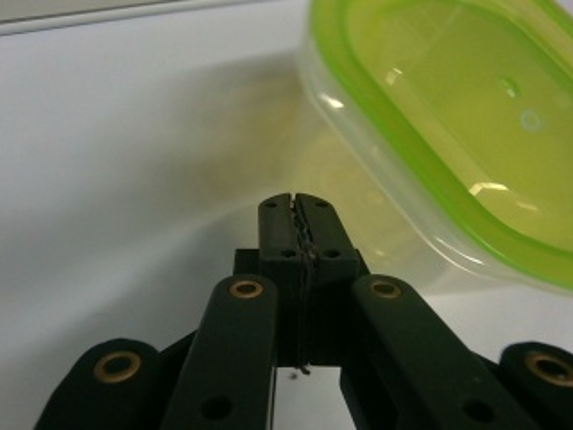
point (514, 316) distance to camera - 5.6 inches
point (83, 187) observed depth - 4.2 inches
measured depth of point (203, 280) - 4.3 inches
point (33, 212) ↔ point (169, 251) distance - 1.5 inches
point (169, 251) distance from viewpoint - 4.3 inches
